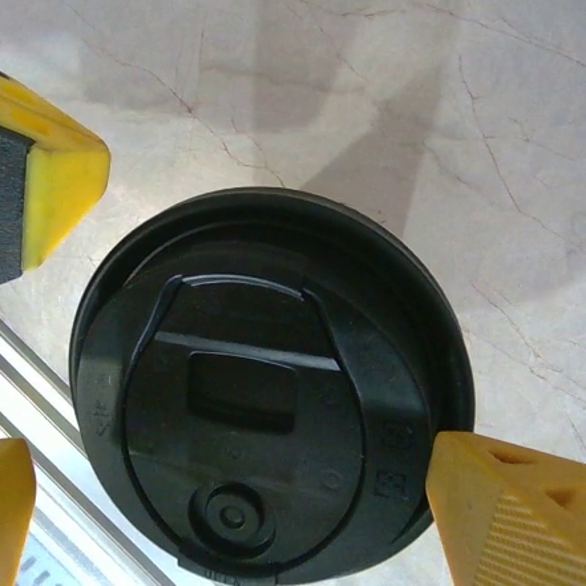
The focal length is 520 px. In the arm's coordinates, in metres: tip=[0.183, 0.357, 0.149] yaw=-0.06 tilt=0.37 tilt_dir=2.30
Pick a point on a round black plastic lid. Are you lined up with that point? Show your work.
Round black plastic lid: at (267, 387)
Where the gripper would land: (245, 432)
Offset right in the picture ≈ 0.004 m
Offset up in the picture ≈ 0.011 m
Picture right, in the arm's axes = (cos(yaw), sin(yaw)) = (cos(-0.06), sin(-0.06)) = (0.998, -0.060)
Picture up, in the arm's axes = (-sin(yaw), cos(yaw)) = (0.060, 0.998)
Move = offset right * picture right + offset up * picture up = 0.004 * (0.998, -0.060) + 0.011 * (0.060, 0.998) = (0.005, 0.011) m
Goal = tip + move = (0.183, 0.357) + (0.005, 0.011) = (0.188, 0.368) m
Distance to move = sqrt(0.005^2 + 0.011^2) = 0.012 m
Lined up (within 0.02 m)? 0.012 < 0.02, so yes
